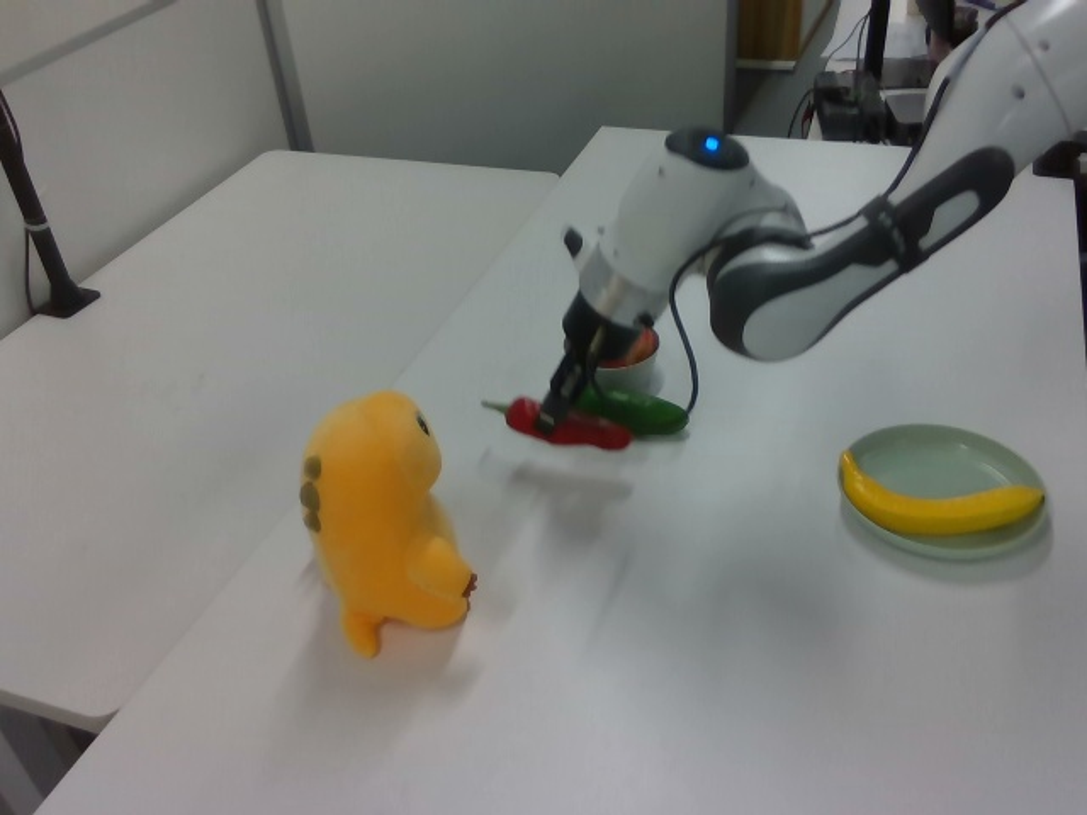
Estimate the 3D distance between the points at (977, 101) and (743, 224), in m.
0.204
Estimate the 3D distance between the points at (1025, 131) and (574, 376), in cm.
43.6
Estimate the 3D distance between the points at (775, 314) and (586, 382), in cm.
24.2
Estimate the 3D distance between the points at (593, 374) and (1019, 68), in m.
0.451
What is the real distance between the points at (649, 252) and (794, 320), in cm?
13.9
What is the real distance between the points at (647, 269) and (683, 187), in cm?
8.5
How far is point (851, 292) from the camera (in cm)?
84.1
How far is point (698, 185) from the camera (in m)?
0.850
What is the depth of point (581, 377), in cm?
99.9
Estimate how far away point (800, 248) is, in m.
0.871
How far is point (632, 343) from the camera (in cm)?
98.5
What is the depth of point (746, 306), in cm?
84.4
